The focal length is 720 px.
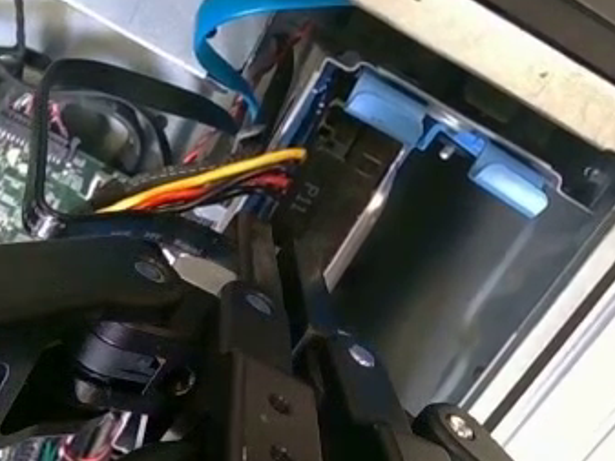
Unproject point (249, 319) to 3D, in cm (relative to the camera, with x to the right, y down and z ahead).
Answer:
(-0.9, 1.4, 11.3)

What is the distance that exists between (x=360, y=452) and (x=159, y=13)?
0.142 m

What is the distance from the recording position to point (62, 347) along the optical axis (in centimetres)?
9.7

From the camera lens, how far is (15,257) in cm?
9.5

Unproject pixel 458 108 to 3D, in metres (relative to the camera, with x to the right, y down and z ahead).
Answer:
(0.031, -0.025, 0.156)

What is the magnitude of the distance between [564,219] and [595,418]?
23.0 centimetres

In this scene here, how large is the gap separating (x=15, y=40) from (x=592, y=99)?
22.6cm

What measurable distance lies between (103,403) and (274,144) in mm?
80

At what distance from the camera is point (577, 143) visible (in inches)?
6.28

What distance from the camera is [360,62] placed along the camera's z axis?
0.154m

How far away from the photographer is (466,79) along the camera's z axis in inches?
6.08

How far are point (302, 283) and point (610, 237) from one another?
0.066m

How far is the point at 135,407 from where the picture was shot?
10.6 cm

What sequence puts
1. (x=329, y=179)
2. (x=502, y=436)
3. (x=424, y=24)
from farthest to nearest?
(x=502, y=436) → (x=329, y=179) → (x=424, y=24)

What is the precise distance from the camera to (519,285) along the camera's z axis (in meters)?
0.182

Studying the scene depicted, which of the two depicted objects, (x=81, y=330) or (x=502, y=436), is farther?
(x=502, y=436)

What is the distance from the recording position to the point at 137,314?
102 millimetres

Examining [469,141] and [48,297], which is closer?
[48,297]

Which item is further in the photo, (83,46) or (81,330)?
(83,46)

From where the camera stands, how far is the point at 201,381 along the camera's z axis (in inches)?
3.91

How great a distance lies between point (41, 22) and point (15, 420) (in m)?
0.225

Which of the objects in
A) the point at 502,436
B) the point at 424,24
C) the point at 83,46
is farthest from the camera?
the point at 502,436

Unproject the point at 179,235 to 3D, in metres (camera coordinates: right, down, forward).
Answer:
(-0.024, 0.001, 0.135)
